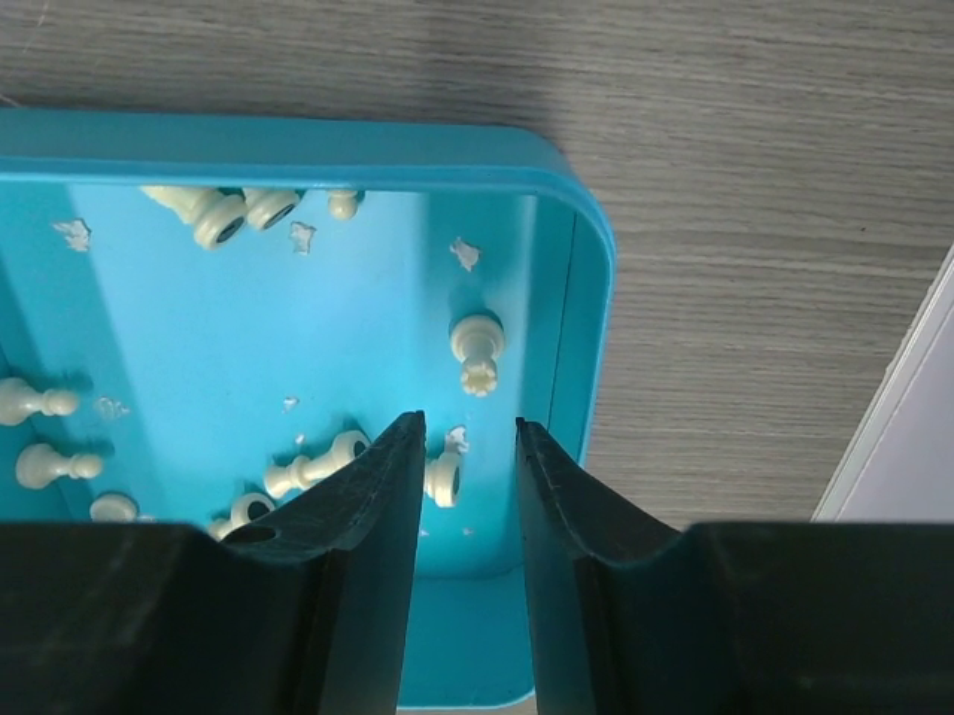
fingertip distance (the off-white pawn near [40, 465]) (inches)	6.2
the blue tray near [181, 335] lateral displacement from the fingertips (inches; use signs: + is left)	3.7
